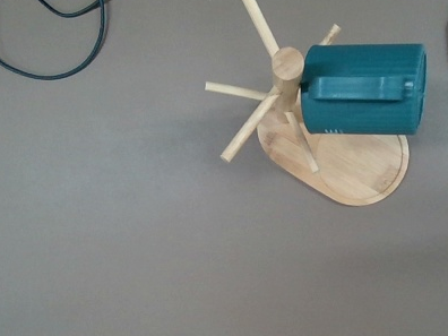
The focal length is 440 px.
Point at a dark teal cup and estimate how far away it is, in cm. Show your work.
Pixel: (360, 88)
Endpoints: (363, 44), (363, 134)
Apparent span = 134 − 44 = 90 px
Physical span ≈ 7.2 cm
Depth = focal length × physical span ÷ apparent span = 440 × 7.2 ÷ 90 = 35.2 cm
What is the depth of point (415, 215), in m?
0.619
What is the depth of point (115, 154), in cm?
62.9
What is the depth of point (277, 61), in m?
0.326
